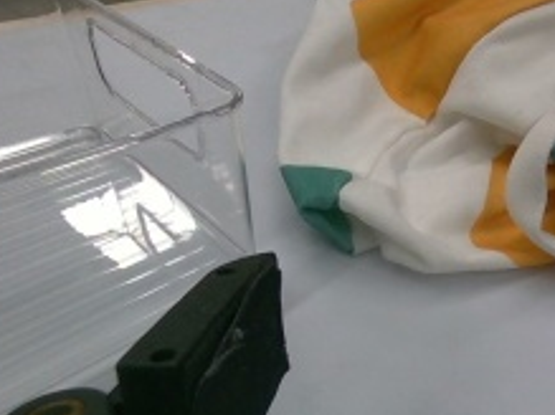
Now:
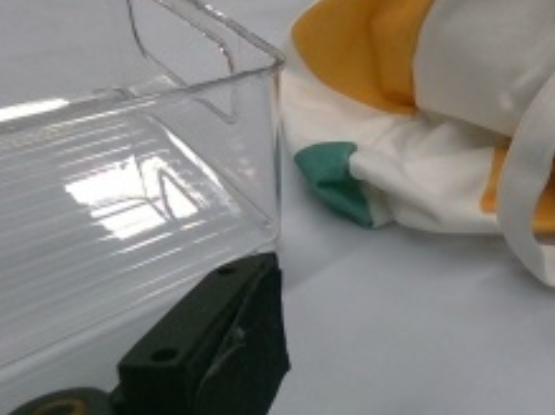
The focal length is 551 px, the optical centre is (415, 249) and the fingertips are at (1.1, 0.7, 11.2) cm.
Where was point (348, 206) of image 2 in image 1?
[331, 232]
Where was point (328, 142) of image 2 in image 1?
[315, 166]
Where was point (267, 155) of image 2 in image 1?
[238, 190]
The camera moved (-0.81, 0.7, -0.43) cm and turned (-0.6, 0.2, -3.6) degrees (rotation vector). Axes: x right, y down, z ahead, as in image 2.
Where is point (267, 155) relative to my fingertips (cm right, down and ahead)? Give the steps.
Same point in image 1: (238, 190)
Lens distortion: small
Without the rotation = (238, 190) rotated by (0.6, -0.2, 3.6) degrees = (240, 173)
Disparity in x = 240 - 267 = -27 px
Pixels from centre = 240 - 415 = -175 px
Depth = (focal length * move right - pixels from centre * move ahead) / disparity = (551 * (-0.81) - (-175) * (-0.43)) / (-27) = (-446.31 - 75.25) / (-27) = -521.56 / (-27) = 19.3 cm
Right of the camera = (x - centre x) * depth / focal length = (267 - 415) * 19.3 / 551 = -5.2 cm
Down from the camera = (y - centre y) * depth / focal length = (155 - 249) * 19.3 / 551 = -3.3 cm
From the fingertips = (right, down, depth) - fingertips = (-5.2, -3.3, 19.3) - (1.1, 0.7, 11.2) = (-6.3, -4.0, 8.1) cm
Between the fingers? no
